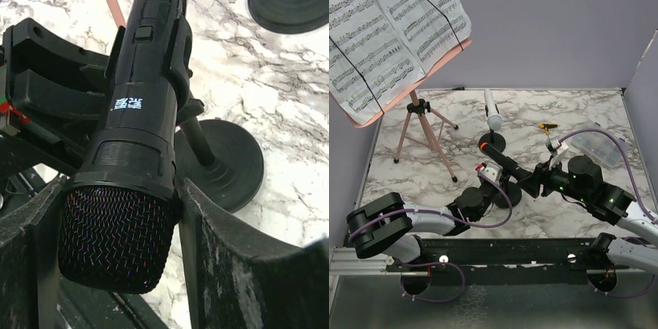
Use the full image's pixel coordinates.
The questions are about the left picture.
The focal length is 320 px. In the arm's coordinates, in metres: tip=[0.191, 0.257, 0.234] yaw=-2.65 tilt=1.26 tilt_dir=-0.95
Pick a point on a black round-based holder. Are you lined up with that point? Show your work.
Black round-based holder: at (222, 165)
Going straight down, the gripper lands at: (127, 185)
Offset right in the picture ≈ 0.018 m
Offset up in the picture ≈ 0.062 m
Picture right, in the arm's axes = (cos(yaw), sin(yaw)) = (cos(-2.65), sin(-2.65)) = (-0.882, -0.472)
Picture up, in the arm's axes = (-sin(yaw), cos(yaw)) = (0.472, -0.882)
Move = offset right × picture right + offset up × picture up = 0.018 × (-0.882, -0.472) + 0.062 × (0.472, -0.882) = (0.013, -0.063) m
Goal = tip + move = (0.191, 0.257) + (0.013, -0.063) = (0.204, 0.194) m
Distance to move = √(0.013² + (-0.063)²) = 0.064 m
Lined up (within 0.02 m)? 0.064 ≥ 0.02, so no
